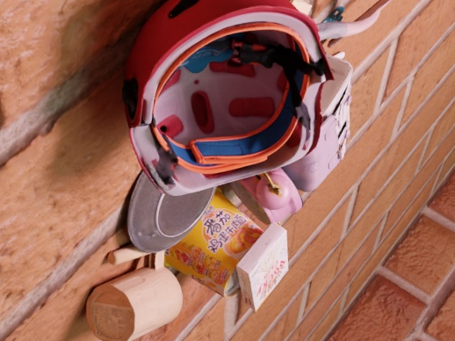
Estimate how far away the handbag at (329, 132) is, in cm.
116.2
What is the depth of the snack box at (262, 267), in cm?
115.9
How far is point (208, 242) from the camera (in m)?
1.113
